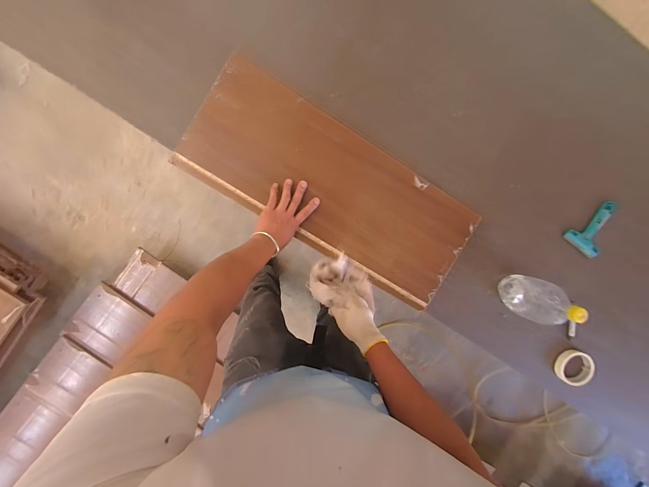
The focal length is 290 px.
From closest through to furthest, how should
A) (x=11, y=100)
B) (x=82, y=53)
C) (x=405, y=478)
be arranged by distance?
(x=405, y=478) < (x=82, y=53) < (x=11, y=100)

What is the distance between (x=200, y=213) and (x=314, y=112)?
826mm

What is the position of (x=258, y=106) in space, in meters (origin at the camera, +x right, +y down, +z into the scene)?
(-0.147, -0.306, 0.651)

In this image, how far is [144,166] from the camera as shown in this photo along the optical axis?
1221 mm

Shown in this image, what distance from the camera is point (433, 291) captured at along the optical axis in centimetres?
71.7

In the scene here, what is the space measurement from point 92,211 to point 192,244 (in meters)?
0.426

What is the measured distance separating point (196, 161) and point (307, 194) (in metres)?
0.258

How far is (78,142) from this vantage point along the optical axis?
1220 millimetres

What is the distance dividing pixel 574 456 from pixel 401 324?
1219mm

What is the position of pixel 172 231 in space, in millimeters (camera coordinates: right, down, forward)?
(-667, -54, 1281)

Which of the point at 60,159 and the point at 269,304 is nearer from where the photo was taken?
the point at 269,304

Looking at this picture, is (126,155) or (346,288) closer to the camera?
(346,288)

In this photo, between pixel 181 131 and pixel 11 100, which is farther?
pixel 11 100

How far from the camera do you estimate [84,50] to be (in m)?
0.572

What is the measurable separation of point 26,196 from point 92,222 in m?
0.267

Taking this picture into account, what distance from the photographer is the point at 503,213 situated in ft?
3.679

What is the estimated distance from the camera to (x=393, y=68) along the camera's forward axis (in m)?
0.677

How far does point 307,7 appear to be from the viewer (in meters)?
0.593

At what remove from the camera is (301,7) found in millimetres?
593

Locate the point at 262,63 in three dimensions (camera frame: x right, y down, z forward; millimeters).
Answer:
(-137, -396, 643)

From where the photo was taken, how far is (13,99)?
1183 millimetres

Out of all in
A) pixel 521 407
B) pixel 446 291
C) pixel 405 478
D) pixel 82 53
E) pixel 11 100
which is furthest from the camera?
pixel 521 407

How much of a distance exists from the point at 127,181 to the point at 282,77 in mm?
950
